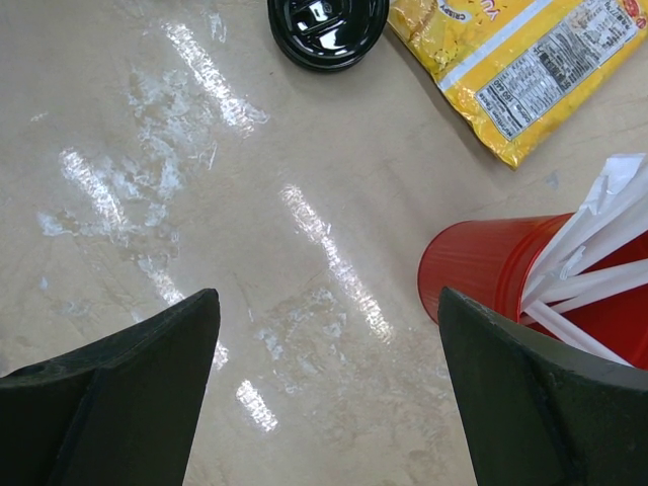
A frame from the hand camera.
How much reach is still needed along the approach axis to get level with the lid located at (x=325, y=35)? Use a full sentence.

Ignoring sideways offset, the lid located at (x=325, y=35) is ahead of the fingertips along the tool axis by 0.240m.

